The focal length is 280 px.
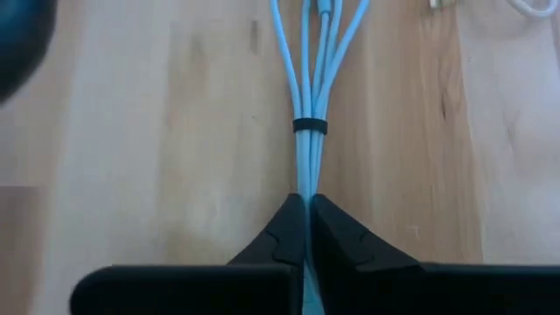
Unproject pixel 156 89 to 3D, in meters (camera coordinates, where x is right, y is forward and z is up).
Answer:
(-0.055, 0.123, 0.031)

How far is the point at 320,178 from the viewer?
116 millimetres

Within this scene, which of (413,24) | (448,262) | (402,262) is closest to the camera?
(402,262)

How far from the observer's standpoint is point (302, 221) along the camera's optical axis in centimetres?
8.2

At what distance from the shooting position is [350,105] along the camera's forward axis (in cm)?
12.2

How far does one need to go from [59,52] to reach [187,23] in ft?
0.194

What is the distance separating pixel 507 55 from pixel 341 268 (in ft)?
0.428

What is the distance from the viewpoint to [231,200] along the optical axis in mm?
114

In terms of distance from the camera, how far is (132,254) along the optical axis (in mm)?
110

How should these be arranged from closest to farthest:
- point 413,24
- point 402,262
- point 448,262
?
1. point 402,262
2. point 448,262
3. point 413,24

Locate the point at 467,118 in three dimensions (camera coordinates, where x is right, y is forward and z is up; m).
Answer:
(0.080, 0.122, 0.018)

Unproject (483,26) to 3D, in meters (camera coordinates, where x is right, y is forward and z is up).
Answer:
(0.094, 0.130, 0.062)

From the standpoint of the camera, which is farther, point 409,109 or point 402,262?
point 409,109

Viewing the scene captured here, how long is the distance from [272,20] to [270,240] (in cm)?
10.4

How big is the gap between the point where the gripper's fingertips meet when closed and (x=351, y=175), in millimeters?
24

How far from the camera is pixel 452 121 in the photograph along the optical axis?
0.398ft

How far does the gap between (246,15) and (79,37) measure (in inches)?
3.02

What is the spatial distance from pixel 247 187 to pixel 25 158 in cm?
9.3

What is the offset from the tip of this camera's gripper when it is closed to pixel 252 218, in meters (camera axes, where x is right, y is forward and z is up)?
(-0.022, 0.003, -0.004)

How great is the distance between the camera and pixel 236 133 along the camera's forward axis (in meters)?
0.120

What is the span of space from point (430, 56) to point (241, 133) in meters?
0.092

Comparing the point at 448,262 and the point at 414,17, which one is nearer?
the point at 448,262

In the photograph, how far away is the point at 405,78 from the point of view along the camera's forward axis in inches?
4.93

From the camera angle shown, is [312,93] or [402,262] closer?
[402,262]

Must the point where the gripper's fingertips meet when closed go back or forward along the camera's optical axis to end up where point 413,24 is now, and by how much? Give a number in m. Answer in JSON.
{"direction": "forward", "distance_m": 0.021}

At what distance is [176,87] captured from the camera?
124 millimetres

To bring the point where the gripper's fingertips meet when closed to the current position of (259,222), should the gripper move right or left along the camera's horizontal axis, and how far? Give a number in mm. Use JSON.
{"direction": "left", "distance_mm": 19}
